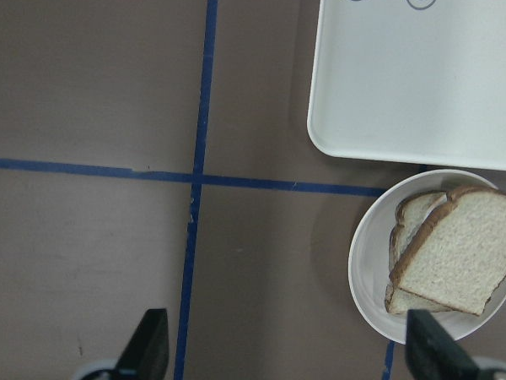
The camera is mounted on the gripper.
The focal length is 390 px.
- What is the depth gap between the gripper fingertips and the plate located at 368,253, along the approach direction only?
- Approx. 242 millimetres
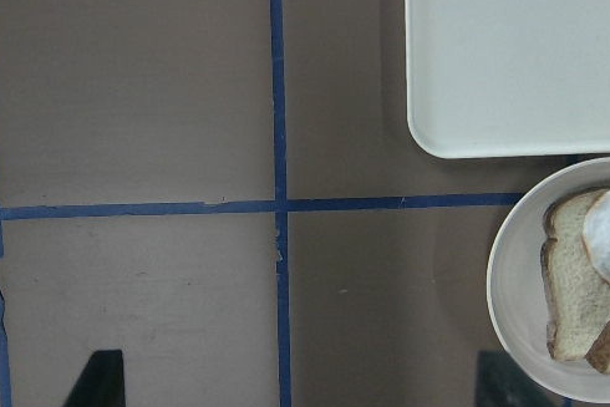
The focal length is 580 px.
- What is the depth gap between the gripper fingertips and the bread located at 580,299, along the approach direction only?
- Approx. 295 millimetres
